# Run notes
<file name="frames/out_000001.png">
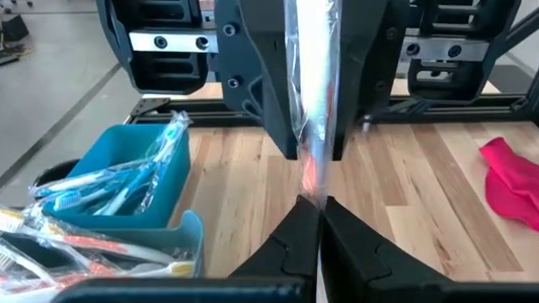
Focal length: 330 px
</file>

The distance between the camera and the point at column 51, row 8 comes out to 464.4cm.
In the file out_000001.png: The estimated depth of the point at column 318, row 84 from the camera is 9.0cm.
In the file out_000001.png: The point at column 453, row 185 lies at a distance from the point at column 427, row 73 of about 34.5cm.
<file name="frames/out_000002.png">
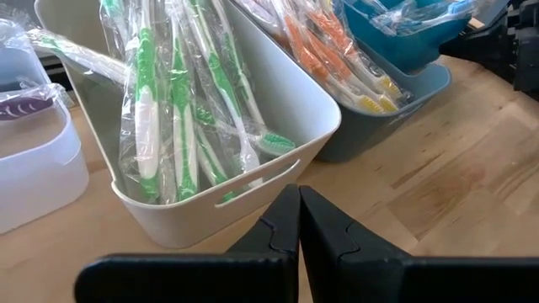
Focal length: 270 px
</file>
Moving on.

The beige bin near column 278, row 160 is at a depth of 14.6cm.
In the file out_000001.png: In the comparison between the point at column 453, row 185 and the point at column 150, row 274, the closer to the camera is the point at column 150, row 274.
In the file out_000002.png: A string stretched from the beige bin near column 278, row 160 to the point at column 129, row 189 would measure 8.5cm.
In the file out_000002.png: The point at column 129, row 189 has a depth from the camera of 15.2cm.
